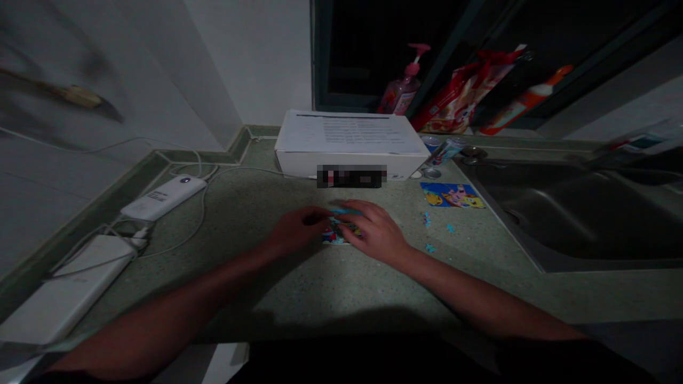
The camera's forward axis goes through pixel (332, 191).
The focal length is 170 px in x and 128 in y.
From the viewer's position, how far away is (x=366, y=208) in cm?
27.8

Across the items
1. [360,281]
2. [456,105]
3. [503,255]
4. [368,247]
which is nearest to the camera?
[368,247]

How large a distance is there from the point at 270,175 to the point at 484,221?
567 mm

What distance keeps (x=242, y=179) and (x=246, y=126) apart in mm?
252

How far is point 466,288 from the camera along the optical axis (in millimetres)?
242

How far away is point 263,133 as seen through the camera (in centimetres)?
54.8

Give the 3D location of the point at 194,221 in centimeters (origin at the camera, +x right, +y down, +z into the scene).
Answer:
(-29.5, 8.6, 35.2)

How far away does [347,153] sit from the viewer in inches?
14.18

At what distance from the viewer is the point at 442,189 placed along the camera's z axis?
18.36 inches

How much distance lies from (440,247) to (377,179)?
9.32 inches

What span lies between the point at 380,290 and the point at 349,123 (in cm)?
48.8

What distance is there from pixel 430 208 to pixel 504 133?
61.1 cm

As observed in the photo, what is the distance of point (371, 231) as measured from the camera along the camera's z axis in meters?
0.257

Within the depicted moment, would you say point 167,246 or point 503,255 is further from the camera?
point 503,255

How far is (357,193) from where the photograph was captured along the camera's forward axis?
0.431m

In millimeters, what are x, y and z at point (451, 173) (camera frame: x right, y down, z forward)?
(368, -72, 512)

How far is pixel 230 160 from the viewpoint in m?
0.445

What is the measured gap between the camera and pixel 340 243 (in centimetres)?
33.9

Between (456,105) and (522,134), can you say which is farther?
(522,134)

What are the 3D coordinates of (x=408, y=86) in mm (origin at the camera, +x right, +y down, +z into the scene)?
(208, -377, 451)

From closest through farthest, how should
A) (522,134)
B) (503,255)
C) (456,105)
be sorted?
(503,255) → (456,105) → (522,134)

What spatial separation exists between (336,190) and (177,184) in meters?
0.370
